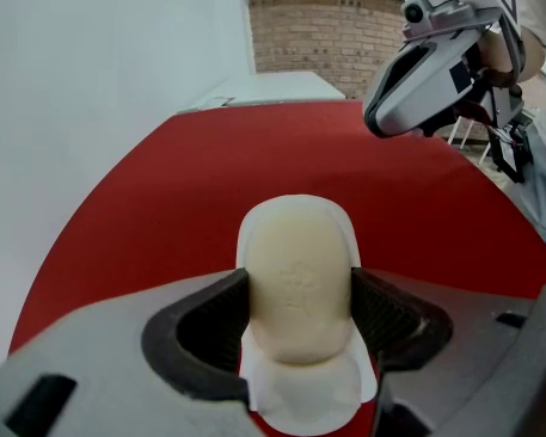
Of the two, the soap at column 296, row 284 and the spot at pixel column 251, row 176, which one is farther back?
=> The spot at pixel column 251, row 176 is the more distant one.
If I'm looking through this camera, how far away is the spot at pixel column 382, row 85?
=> Around 9 centimetres.
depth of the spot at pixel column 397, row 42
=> It's roughly 86 centimetres from the lens.
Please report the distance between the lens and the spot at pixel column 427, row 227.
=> The camera is 18 centimetres from the spot at pixel column 427, row 227.
